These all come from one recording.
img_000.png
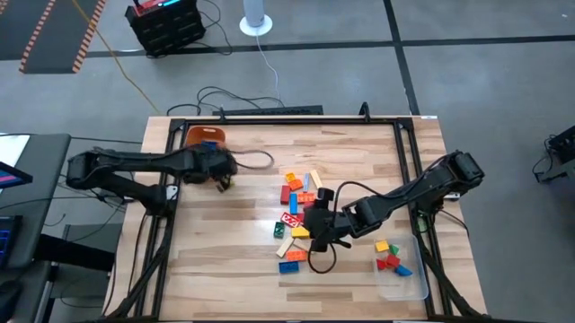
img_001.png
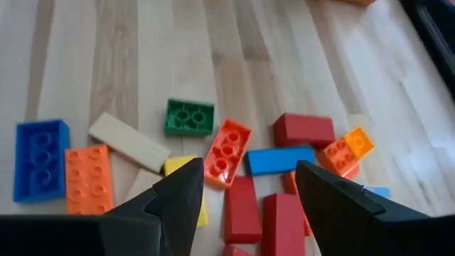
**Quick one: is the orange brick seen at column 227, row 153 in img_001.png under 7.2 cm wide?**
yes

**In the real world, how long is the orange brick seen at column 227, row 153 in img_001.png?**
approximately 6.9 cm

